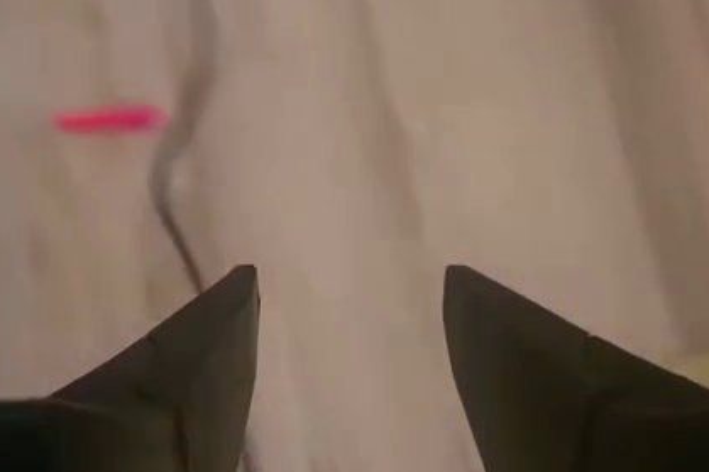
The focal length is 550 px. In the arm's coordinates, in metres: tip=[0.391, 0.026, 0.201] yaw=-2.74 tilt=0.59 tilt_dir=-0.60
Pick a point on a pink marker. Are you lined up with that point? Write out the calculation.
Pink marker: pixel (132, 117)
Going straight down, the gripper lands at: (448, 273)
Offset right in the image ≈ -0.207 m
Offset up in the image ≈ 0.105 m
Image right, in the arm's axes = (cos(yaw), sin(yaw)) = (cos(-2.74), sin(-2.74)) = (-0.920, -0.391)
Image up, in the arm's axes = (-sin(yaw), cos(yaw)) = (0.391, -0.920)
Move = offset right × image right + offset up × image up = -0.207 × (-0.920, -0.391) + 0.105 × (0.391, -0.920) = (0.231, -0.016) m
New position = tip + move = (0.391, 0.026) + (0.231, -0.016) = (0.622, 0.010) m
Distance to move = √(0.231² + (-0.016)²) = 0.232 m
Lined up (within 0.02 m)? 0.232 ≥ 0.02, so no
